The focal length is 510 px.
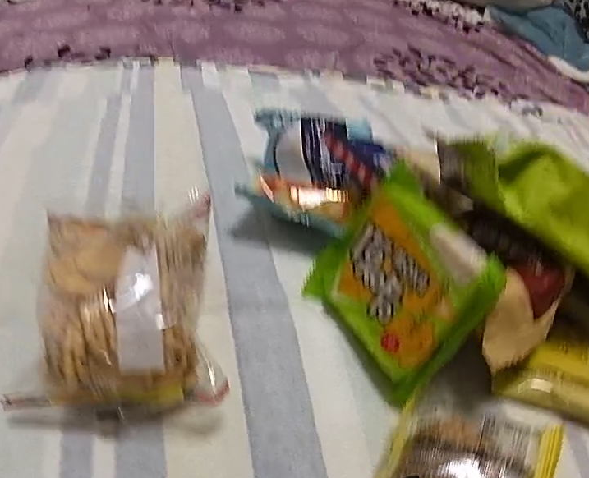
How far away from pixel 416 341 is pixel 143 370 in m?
0.101

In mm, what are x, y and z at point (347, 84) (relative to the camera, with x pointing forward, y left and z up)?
(633, -74, 200)

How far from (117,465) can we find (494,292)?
146 mm

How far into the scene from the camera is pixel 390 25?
0.922 metres

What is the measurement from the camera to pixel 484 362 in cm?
21.9

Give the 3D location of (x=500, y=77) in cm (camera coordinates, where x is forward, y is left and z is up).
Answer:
(84.7, -38.7, 30.6)

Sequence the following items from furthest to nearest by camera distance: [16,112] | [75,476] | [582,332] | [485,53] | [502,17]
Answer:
[502,17] → [485,53] → [16,112] → [582,332] → [75,476]

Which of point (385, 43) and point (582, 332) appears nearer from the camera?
point (582, 332)

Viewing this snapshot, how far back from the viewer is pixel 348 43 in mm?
788

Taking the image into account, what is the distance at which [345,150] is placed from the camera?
0.245 meters

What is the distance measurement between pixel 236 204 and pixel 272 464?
14.9 cm

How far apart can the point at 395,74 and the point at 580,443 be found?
62.3 centimetres

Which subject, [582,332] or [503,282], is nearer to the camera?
[503,282]

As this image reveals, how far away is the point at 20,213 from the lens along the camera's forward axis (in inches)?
9.86

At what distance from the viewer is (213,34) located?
71.9 cm

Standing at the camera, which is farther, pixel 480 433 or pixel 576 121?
pixel 576 121

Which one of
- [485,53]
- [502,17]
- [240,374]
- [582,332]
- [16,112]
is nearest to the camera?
[240,374]

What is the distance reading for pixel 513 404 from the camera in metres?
0.204

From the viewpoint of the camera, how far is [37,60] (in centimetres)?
59.8

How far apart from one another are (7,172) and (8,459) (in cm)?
20.2

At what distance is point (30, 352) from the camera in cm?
18.1

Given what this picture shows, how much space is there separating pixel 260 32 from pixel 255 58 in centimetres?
11.9

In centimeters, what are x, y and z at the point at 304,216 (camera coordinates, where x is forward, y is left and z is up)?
(24.5, -0.5, 1.1)
